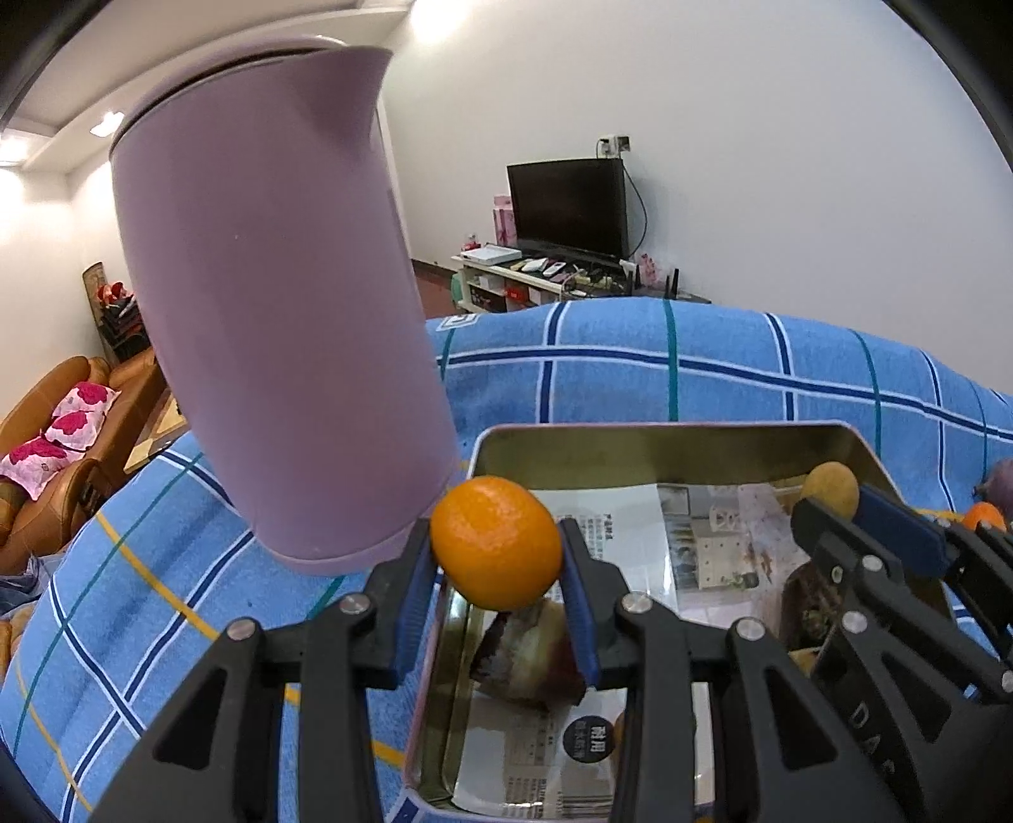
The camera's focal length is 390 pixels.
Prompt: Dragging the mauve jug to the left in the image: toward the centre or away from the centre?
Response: Away from the centre

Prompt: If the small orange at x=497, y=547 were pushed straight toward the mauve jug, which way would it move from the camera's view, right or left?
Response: Left

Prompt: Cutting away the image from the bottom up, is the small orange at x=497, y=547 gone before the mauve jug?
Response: Yes

